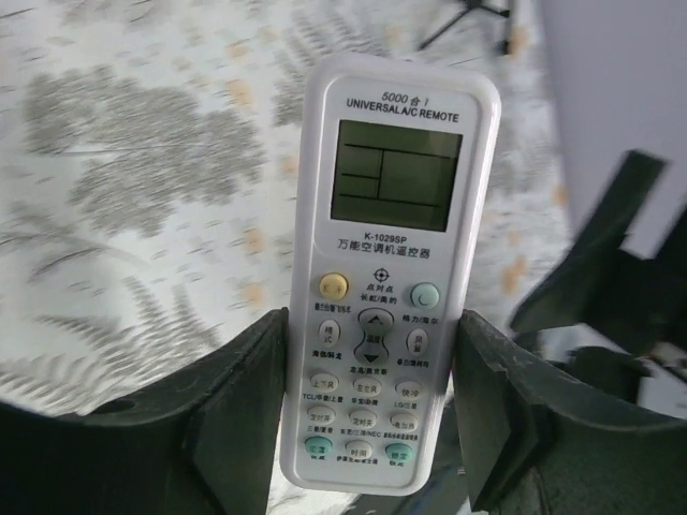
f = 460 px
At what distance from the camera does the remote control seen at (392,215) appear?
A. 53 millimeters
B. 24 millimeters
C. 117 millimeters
C.
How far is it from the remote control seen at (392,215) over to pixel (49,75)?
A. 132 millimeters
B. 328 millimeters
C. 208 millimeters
C.
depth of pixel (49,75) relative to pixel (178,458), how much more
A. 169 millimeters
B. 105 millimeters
A.
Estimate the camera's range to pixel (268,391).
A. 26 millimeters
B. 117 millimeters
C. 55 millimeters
B.
